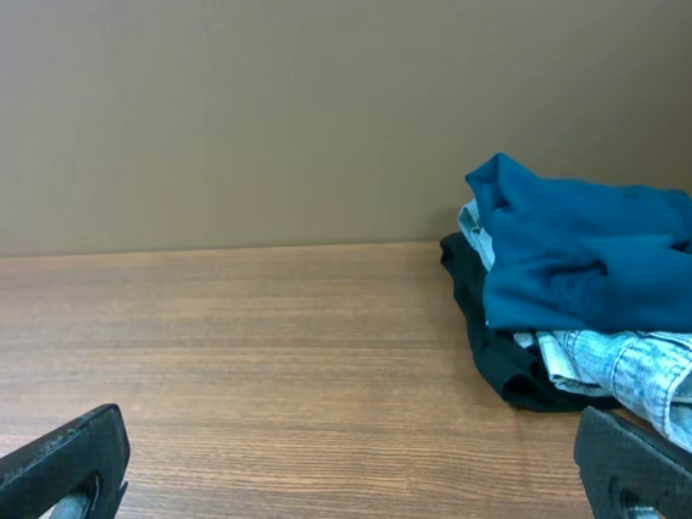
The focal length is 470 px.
Input: Depth to point (317, 175), please. Answer in cm. Tell me briefly.
Output: Close to 59.3 centimeters.
Input: What's the 3D distance point (515, 49) to point (679, 77), in cm? Tell me briefly.
Output: Best guess: 17.7 centimeters.
Input: Report the depth value at point (498, 71). Answer in cm. Answer in a sentence.
Output: The camera is 50.4 centimeters from point (498, 71).
Input: Along the viewing direction, how far away is point (333, 268), in cm? Answer in a sentence.
Output: Its depth is about 57.6 centimeters.
Input: Need the closer of point (570, 438) and point (382, 192) to the camera. Answer in a sentence.
Output: Point (570, 438) is closer.
Input: Say whether point (515, 49) is located less than 30 centimeters from the camera that shot this.
Output: Nope.
